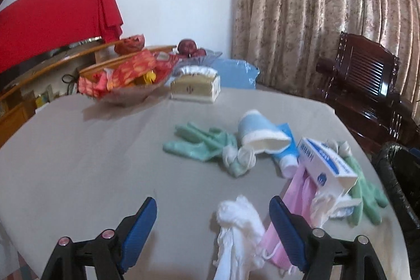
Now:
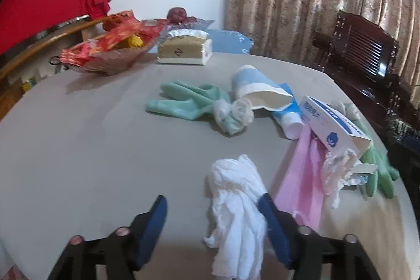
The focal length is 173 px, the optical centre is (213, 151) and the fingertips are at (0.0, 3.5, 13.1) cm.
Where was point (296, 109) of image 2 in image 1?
[293, 149]
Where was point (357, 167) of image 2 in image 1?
[340, 203]
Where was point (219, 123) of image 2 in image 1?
[227, 166]
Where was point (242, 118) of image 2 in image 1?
[246, 163]
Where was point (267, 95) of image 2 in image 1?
[268, 140]
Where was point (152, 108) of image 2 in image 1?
[168, 149]
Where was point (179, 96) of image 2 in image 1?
[192, 138]
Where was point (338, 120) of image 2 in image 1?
[329, 161]
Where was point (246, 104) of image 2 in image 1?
[250, 150]
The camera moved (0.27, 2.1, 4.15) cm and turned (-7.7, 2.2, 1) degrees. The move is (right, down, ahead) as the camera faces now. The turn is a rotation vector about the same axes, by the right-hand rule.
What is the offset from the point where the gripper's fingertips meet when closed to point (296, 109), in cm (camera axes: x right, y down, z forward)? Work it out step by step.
In image 1: (293, 149)
Lens distortion: too large to triangulate
Depth by eye ≈ 22.0 cm
Right of the camera ≈ 11.7 cm
Down from the camera ≈ -6.1 cm
From the fingertips = (right, down, depth) − fingertips = (11.7, -6.1, 22.0) − (0.0, 3.5, 13.1) = (11.7, -9.6, 8.9) cm
Between the fingers? no
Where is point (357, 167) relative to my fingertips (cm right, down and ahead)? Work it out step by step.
In image 1: (340, 203)
Lens distortion: too large to triangulate
Depth by eye ≈ 13.6 cm
Right of the camera ≈ 15.4 cm
Down from the camera ≈ 1.6 cm
From the fingertips = (right, down, depth) − fingertips = (15.4, 1.6, 13.6) − (0.0, 3.5, 13.1) = (15.4, -1.9, 0.5) cm
Between the fingers? no
